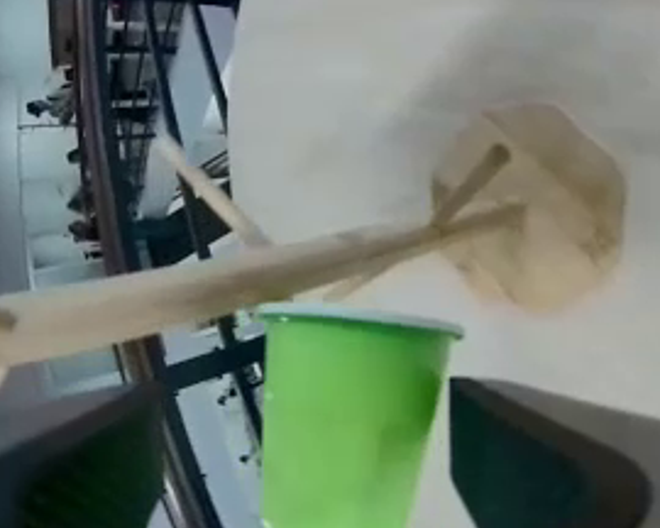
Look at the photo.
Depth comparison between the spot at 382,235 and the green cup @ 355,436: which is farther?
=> spot at 382,235
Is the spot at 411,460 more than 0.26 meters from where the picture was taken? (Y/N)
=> N
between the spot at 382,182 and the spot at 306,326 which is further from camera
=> spot at 382,182
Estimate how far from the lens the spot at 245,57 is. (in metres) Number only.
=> 0.551
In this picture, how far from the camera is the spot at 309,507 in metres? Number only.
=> 0.105
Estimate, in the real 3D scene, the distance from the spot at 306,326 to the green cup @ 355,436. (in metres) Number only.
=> 0.035
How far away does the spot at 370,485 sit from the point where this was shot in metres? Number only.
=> 0.105
